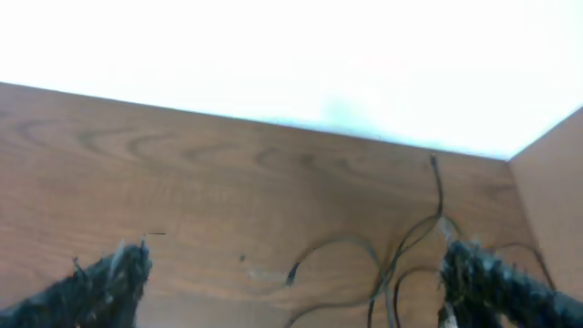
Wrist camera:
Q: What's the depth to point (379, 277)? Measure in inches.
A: About 19.5 inches.
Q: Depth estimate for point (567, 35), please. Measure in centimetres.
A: About 42.5 centimetres.
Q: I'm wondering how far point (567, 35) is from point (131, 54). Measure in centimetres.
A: About 68.3 centimetres.
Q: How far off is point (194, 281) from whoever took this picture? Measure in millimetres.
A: About 454 millimetres.
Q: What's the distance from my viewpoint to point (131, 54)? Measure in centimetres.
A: About 51.4 centimetres.
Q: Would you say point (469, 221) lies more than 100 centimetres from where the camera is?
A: No.
